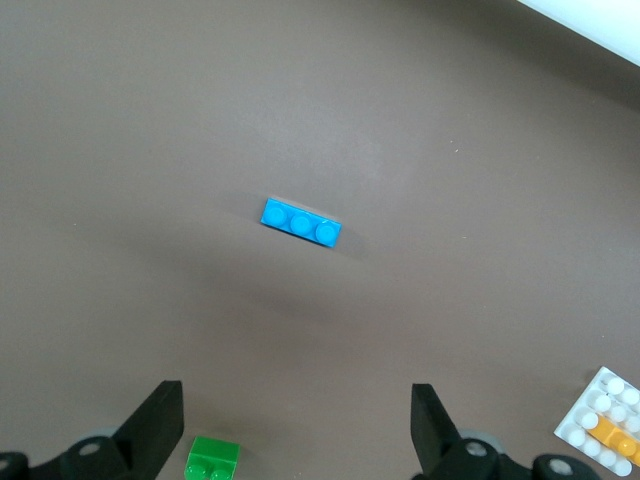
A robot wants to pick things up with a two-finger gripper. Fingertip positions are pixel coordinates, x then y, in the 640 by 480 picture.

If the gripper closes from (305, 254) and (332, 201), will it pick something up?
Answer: Yes

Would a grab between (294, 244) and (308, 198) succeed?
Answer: Yes

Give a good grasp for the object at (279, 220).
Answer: [[294, 240], [308, 202]]

